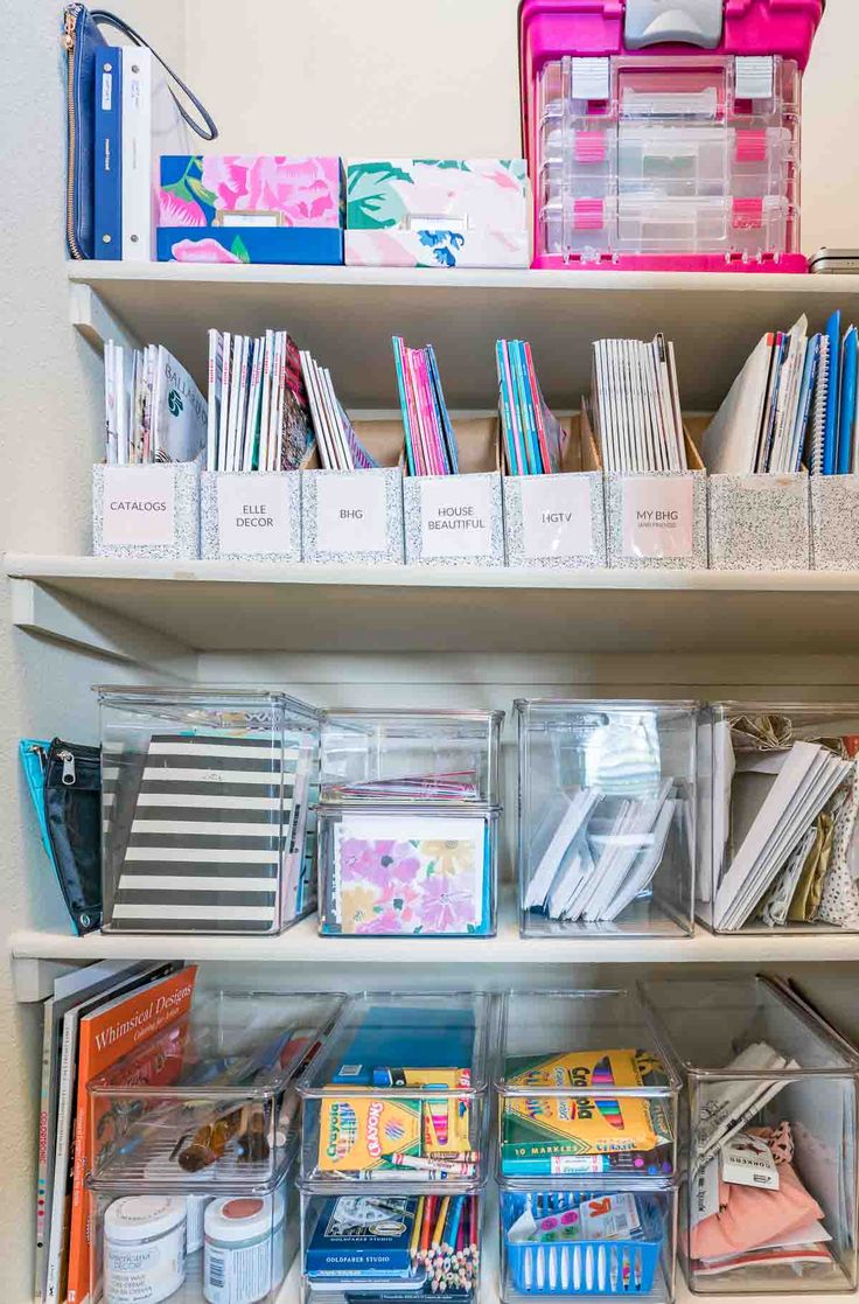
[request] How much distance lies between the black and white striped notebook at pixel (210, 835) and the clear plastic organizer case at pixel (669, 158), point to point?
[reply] Around 34 in, point to point.
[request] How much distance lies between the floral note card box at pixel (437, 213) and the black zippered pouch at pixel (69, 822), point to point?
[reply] Around 29 in, point to point.
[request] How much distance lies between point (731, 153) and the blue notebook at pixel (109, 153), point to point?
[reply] Around 26 in, point to point.
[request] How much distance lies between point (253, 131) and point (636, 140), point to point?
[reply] Around 22 in, point to point.
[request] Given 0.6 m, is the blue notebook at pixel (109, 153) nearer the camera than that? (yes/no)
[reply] No.
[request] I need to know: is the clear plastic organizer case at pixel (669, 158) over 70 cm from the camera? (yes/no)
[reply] Yes.
